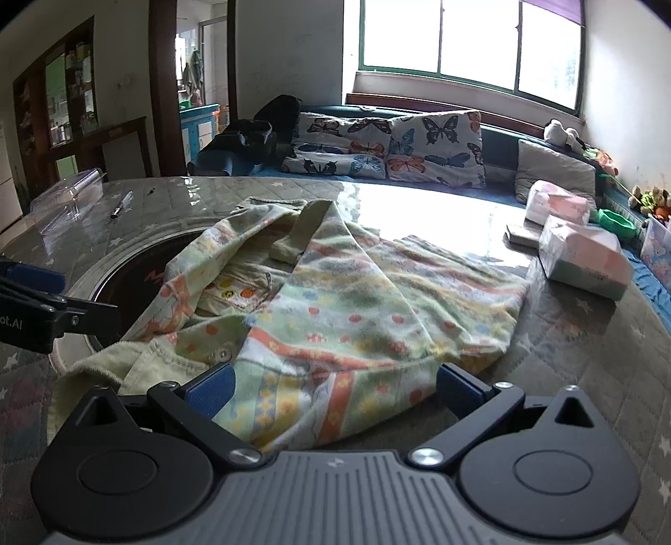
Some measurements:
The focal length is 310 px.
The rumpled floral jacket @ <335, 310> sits 25 cm from the camera.
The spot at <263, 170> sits 166 cm from the camera.
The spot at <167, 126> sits 213 cm from the camera.
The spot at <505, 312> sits 24 cm from the camera.
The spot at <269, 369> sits 18 cm from the camera.
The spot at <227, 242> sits 33 cm from the camera.
